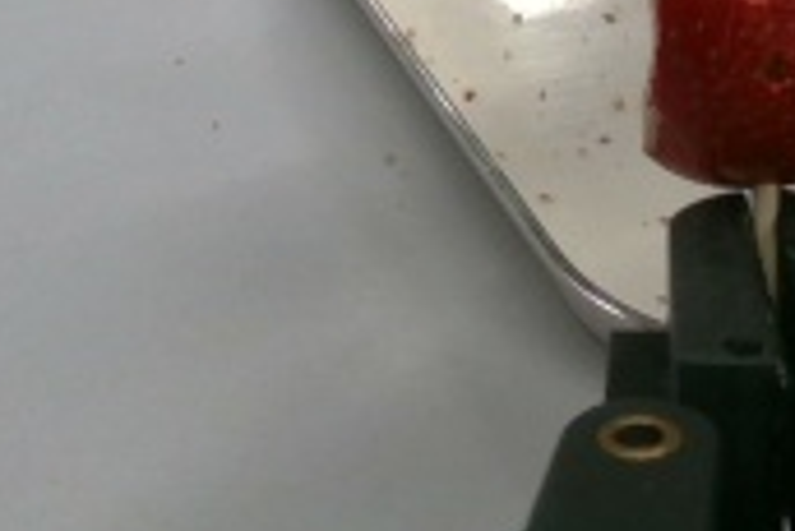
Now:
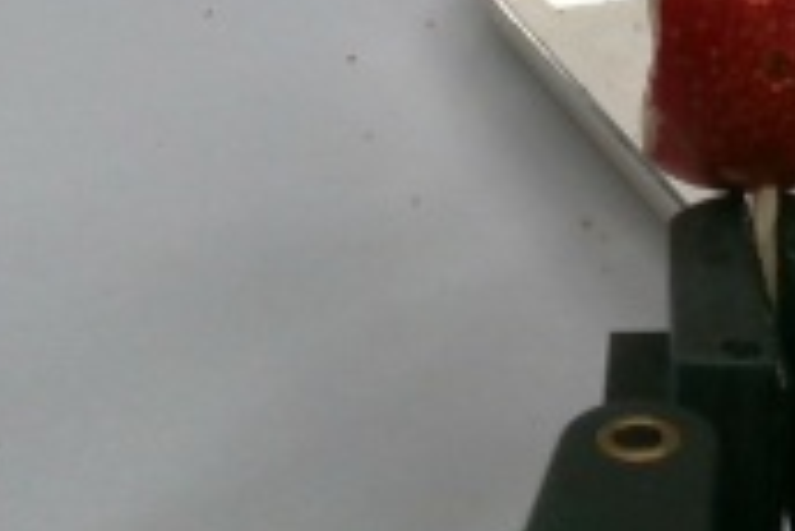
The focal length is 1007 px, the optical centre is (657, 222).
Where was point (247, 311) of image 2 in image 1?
[19, 225]
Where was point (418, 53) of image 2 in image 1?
out of view
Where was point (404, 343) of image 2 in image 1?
[181, 266]
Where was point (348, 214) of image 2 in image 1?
[146, 139]
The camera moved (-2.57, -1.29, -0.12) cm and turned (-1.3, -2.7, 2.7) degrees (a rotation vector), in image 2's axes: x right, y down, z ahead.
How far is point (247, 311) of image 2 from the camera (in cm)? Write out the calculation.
In image 1: (19, 225)
Lens distortion: small
With the camera's turn undone = (19, 225) rotated by (1.3, 2.7, -2.7) degrees = (84, 231)
Shift in x = 84 - 247 = -163 px
Pixels from centre = 84 - 657 = -573 px
Depth = (focal length × move right - pixels from centre × move ahead) / shift = (1007 × (-2.57) - (-573) × (-0.12)) / (-163) = (-2587.99 - 68.76) / (-163) = -2656.75 / (-163) = 16.3 cm
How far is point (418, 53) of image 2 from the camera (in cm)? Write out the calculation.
In image 1: out of view, so can't triangulate
Depth by eye ≈ 20.4 cm
